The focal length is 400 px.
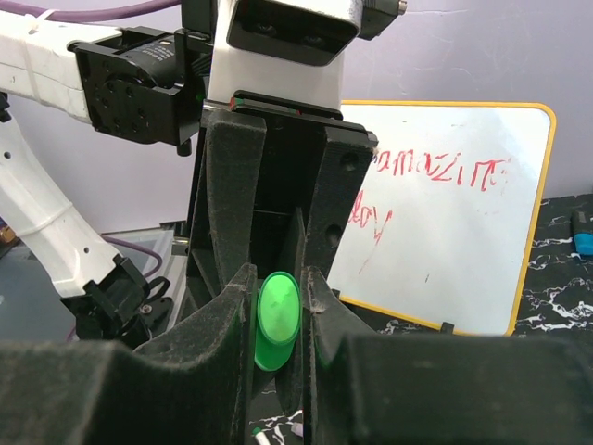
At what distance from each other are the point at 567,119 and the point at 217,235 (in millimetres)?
732

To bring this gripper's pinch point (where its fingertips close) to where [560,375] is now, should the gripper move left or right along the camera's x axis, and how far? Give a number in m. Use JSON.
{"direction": "right", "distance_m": 0.028}

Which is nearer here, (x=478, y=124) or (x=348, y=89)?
(x=478, y=124)

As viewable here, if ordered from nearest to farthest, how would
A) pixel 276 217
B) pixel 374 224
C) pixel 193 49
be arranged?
pixel 276 217, pixel 193 49, pixel 374 224

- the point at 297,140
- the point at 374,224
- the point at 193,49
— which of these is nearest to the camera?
the point at 297,140

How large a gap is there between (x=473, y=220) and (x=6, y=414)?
0.495 metres

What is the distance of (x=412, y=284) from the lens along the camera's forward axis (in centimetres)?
49.7

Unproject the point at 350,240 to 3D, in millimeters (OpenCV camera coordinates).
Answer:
(74, 25, 548)

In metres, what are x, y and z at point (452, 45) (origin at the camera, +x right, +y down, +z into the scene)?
(0.238, -0.269, 0.607)

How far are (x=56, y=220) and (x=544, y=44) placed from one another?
27.93 inches

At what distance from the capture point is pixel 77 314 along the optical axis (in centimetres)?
45.8

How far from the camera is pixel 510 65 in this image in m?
0.624

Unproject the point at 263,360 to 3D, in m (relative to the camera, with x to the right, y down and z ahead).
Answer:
(-0.011, 0.045, 0.131)

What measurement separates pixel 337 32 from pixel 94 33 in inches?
8.58

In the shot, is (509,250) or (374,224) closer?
(509,250)

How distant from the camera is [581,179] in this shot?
0.740m

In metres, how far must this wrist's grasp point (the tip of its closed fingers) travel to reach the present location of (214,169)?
0.048

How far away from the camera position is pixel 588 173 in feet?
2.406

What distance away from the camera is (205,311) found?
9.7 cm

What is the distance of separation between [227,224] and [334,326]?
3.43 inches

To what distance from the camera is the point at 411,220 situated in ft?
1.663

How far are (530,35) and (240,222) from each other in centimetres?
64.1

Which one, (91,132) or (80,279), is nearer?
(80,279)

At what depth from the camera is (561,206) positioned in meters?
0.681

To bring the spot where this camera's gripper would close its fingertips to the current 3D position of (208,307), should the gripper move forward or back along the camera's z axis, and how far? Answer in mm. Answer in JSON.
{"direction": "back", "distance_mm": 48}

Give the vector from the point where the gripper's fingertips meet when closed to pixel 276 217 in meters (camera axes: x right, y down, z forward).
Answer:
(-0.003, -0.022, 0.043)

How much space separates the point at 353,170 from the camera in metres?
0.168
